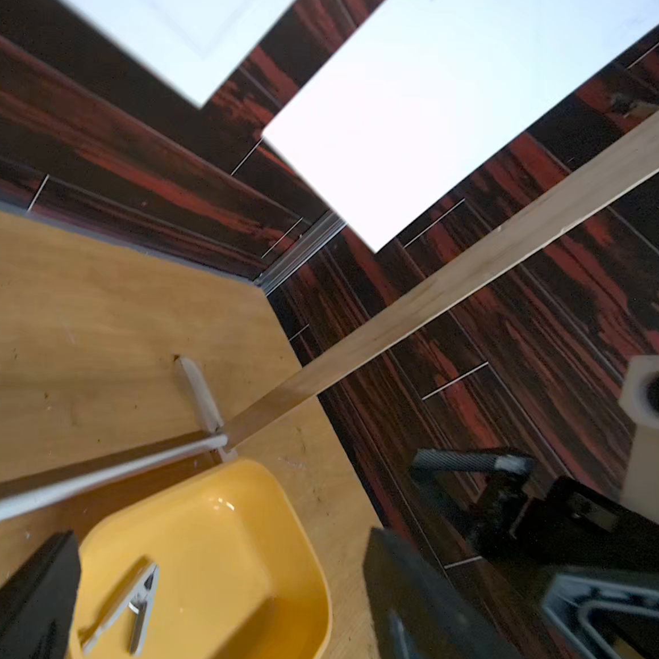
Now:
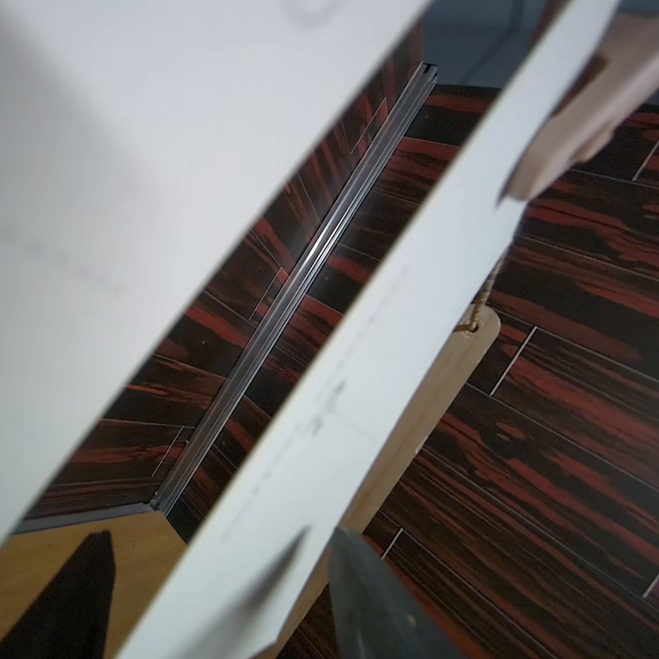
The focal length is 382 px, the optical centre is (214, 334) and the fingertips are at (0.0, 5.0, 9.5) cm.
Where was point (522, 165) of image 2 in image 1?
out of view
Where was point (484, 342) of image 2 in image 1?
out of view
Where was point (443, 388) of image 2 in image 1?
[629, 171]
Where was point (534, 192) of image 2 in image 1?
out of view
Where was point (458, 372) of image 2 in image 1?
[658, 155]
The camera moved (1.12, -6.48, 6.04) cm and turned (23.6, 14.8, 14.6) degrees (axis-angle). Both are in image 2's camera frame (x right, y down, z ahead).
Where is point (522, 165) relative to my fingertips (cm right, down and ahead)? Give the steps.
Match in image 1: out of view, so can't triangulate
Depth: about 7.7 cm
Right of the camera: about 6.2 cm
Down from the camera: about -3.2 cm
Offset = (right, down, depth) - fingertips = (6.2, -3.2, 7.7) - (0.0, 5.0, 9.5) = (6.2, -8.2, -1.8) cm
Between the fingers? no
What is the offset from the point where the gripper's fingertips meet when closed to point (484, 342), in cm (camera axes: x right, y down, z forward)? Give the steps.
Match in image 1: out of view, so can't triangulate
Depth: about 24.4 cm
Right of the camera = (x - centre x) * depth / focal length = (484 - 214) * 24.4 / 382 = 17.2 cm
Down from the camera = (y - centre y) * depth / focal length = (342 - 334) * 24.4 / 382 = 0.5 cm
Offset = (right, down, depth) - fingertips = (17.2, 0.5, 24.4) - (0.0, 5.0, 9.5) = (17.2, -4.5, 14.9) cm
Between the fingers? no
